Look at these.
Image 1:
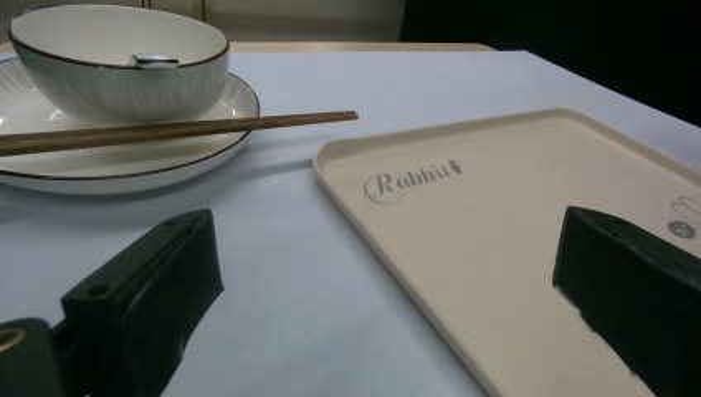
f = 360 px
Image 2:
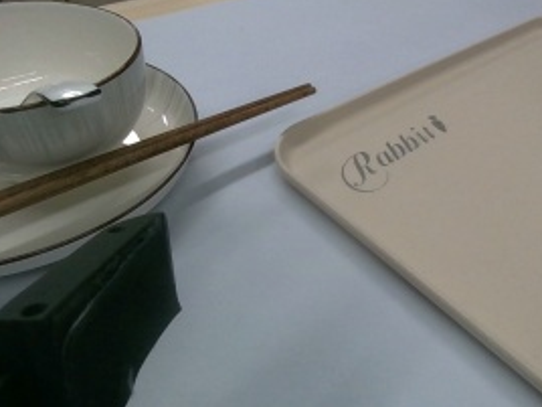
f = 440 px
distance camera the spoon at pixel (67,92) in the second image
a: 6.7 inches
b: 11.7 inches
a
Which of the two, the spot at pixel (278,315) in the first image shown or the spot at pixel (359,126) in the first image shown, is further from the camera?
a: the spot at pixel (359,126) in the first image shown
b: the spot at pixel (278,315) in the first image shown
a
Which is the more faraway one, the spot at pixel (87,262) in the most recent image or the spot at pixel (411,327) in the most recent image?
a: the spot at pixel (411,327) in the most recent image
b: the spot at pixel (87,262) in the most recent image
a
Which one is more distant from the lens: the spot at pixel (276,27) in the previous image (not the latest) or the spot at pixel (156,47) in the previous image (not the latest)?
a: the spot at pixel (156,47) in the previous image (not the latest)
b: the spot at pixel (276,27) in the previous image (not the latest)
b
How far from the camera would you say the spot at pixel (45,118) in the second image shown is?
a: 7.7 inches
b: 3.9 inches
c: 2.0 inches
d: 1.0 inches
a
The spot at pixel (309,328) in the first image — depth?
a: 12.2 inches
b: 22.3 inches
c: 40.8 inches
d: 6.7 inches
d
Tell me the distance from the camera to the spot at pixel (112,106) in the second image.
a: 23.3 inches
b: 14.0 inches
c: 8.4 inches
c
